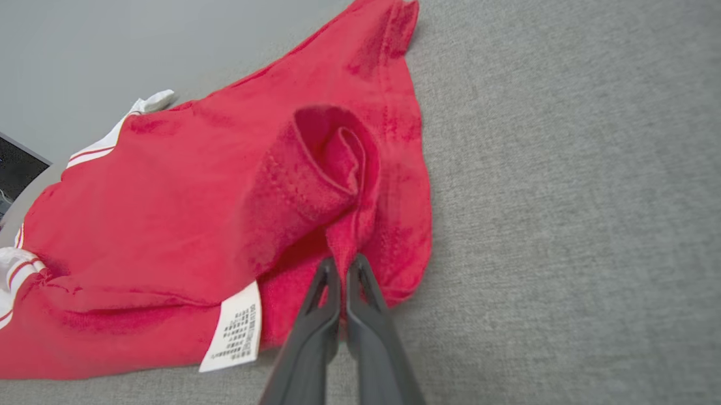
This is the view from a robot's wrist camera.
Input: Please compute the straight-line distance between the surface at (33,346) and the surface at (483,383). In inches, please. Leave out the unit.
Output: 10.1
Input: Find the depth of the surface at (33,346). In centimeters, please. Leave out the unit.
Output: 17.4
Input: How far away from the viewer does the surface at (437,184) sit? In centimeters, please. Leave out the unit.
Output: 13.3
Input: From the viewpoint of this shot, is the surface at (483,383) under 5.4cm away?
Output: No.
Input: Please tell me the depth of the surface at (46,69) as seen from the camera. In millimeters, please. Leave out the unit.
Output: 646
